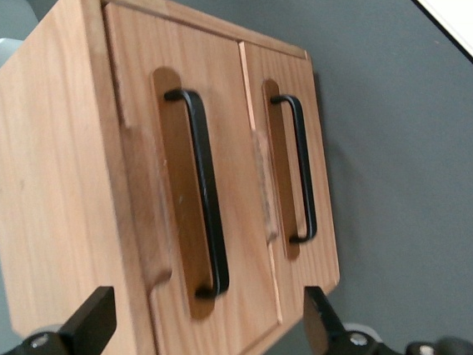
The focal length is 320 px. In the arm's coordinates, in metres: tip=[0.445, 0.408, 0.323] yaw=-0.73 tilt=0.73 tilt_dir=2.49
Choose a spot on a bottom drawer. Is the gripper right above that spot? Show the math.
Bottom drawer: at (322, 190)
Going straight down, the gripper lands at: (396, 186)
Gap right in the image ≈ -0.080 m
Gap up in the image ≈ -0.010 m
Image right, in the arm's axes = (cos(yaw), sin(yaw)) = (cos(-0.73), sin(-0.73)) = (0.745, -0.667)
Image up, in the arm's axes = (-sin(yaw), cos(yaw)) = (0.667, 0.745)
Move = gap right × image right + gap up × image up = -0.080 × (0.745, -0.667) + (-0.010) × (0.667, 0.745) = (-0.066, 0.046) m
Goal = tip + move = (0.445, 0.408) + (-0.066, 0.046) = (0.379, 0.454) m
Distance to move = √((-0.066)² + 0.046²) = 0.080 m
Lined up (within 0.02 m)? 0.080 ≥ 0.02, so no
